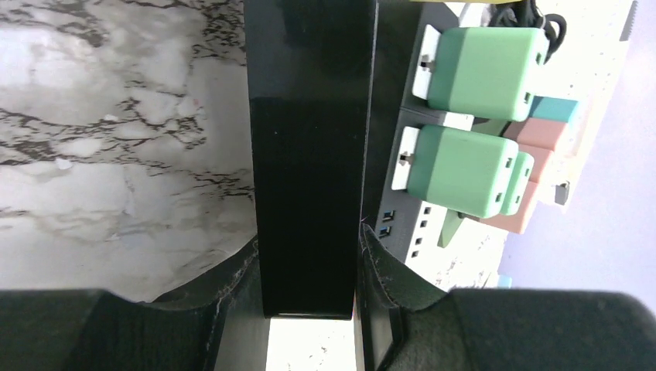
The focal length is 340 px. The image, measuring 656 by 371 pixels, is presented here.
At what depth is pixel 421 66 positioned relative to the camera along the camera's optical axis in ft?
0.57

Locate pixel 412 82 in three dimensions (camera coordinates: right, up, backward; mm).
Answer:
(40, 53, -164)

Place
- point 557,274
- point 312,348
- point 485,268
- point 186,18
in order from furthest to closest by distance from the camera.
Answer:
point 557,274 → point 485,268 → point 312,348 → point 186,18

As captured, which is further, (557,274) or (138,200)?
(557,274)

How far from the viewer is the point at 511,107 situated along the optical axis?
152 mm

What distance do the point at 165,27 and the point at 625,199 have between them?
29.77 inches

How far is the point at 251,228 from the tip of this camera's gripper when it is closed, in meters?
0.03

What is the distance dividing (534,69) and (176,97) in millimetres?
152

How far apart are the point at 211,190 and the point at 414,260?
0.15 metres

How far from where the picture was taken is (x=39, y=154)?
0.287 feet

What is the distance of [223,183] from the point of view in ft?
0.44

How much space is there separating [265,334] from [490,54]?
15.4 centimetres

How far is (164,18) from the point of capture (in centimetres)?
10.1

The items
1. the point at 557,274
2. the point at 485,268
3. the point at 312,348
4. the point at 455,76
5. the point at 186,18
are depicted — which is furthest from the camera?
the point at 557,274

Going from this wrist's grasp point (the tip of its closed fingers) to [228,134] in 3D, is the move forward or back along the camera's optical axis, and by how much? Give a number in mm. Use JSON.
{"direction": "back", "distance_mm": 20}

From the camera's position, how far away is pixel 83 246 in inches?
3.98

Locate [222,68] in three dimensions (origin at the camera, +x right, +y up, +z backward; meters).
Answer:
(-0.039, 0.043, -0.120)

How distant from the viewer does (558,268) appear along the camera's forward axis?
0.66 m

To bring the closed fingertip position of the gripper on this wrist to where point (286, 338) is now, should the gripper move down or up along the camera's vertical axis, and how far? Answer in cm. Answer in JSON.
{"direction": "down", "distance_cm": 6.8}

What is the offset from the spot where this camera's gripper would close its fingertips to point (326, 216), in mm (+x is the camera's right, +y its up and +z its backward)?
(6, 11, 50)

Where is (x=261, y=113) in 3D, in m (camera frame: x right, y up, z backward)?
(-0.018, 0.020, -0.086)

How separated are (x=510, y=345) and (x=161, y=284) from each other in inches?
4.89

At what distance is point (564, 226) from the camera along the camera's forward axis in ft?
2.12

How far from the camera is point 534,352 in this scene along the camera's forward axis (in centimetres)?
3.1

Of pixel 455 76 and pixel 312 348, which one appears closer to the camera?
pixel 455 76

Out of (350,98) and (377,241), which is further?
(377,241)

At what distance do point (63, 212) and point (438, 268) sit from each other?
355 mm
